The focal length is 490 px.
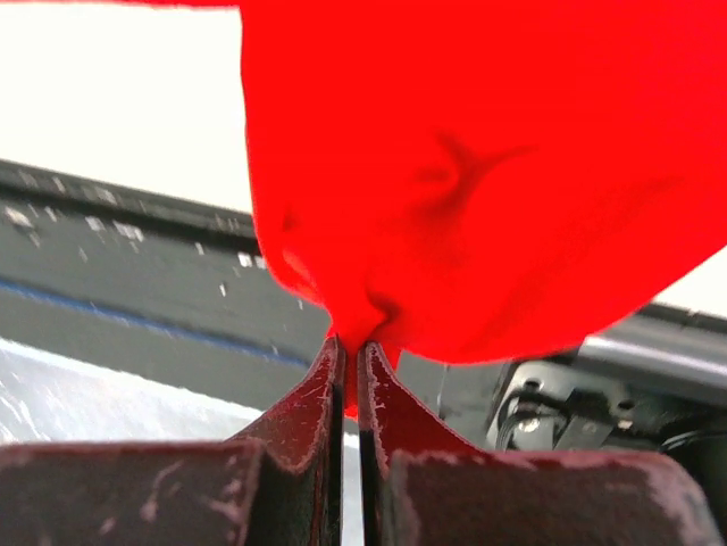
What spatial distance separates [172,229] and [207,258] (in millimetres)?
20

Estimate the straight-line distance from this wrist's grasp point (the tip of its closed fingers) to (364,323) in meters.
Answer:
0.007

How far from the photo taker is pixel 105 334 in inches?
11.33

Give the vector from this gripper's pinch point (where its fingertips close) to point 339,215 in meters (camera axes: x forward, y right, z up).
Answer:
(0.017, -0.005, 0.041)

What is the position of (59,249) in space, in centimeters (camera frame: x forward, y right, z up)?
(25.0, -15.5, 1.2)

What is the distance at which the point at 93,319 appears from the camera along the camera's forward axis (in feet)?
0.920

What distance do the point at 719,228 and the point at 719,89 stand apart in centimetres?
4.4

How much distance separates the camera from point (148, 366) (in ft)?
0.980

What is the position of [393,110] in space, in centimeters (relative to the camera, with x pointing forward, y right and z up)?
(15.5, 0.9, 5.1)

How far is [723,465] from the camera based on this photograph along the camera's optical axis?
18.8cm

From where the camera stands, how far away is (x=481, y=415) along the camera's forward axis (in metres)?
0.249

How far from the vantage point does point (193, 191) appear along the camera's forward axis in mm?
209

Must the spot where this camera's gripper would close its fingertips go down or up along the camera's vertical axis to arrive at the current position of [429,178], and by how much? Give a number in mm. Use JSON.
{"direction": "up", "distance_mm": 52}

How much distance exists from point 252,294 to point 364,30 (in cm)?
13.3

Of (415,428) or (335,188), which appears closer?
(415,428)

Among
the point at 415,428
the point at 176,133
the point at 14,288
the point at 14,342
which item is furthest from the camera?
the point at 14,342

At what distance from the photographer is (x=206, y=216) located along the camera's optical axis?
8.48 inches

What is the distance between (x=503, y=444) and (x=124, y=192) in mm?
215

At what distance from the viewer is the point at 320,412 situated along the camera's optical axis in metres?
0.087

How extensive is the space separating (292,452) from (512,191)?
121mm

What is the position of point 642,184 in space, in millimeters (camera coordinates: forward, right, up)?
(152, 87, 27)

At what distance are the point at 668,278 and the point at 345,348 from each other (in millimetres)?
115

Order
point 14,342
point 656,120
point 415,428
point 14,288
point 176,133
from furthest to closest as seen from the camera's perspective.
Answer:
1. point 14,342
2. point 14,288
3. point 176,133
4. point 656,120
5. point 415,428

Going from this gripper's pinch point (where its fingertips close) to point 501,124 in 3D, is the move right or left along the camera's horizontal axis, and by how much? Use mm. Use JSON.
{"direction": "right", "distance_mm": 46}

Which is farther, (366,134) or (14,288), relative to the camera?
(14,288)

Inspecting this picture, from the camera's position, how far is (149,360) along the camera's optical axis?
29.3 cm
